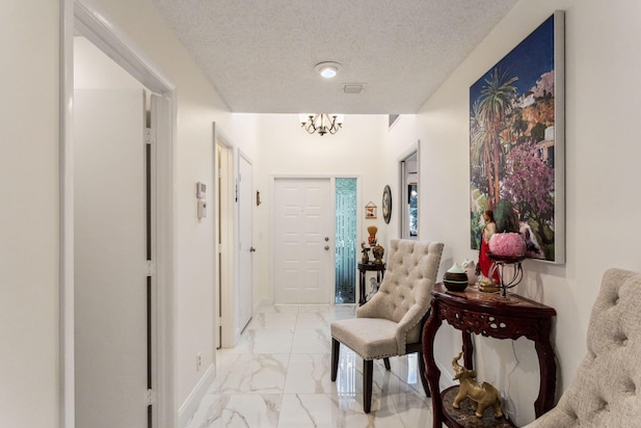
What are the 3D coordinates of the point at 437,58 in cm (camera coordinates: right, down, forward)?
(78, -103, 222)

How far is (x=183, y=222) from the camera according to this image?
210 cm

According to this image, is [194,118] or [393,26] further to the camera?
[194,118]

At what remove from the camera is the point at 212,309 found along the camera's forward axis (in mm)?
2720

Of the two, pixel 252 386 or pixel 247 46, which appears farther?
pixel 252 386

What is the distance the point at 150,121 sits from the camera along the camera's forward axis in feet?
6.26

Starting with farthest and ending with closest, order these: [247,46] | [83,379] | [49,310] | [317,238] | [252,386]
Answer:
[317,238]
[252,386]
[247,46]
[83,379]
[49,310]

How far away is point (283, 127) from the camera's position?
5.03 meters

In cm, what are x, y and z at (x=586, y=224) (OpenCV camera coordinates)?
(99, 4, 125)

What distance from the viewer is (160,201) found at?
1.89 m

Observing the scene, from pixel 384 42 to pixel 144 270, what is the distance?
192 centimetres

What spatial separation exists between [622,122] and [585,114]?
0.16 m

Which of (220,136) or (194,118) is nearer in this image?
(194,118)

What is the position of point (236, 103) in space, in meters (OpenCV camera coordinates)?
(-0.77, -1.02, 3.06)

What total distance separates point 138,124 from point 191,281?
1046 mm

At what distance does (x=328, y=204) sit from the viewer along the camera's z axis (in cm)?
511

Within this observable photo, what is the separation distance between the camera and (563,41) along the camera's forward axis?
4.40ft

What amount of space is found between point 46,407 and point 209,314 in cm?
165

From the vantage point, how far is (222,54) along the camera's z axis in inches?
85.3

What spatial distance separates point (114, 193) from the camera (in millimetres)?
1743

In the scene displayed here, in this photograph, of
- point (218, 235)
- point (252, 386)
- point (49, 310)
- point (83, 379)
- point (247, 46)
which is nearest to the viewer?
point (49, 310)

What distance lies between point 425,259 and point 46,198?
2205 millimetres

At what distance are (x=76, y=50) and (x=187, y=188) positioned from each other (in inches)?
36.0
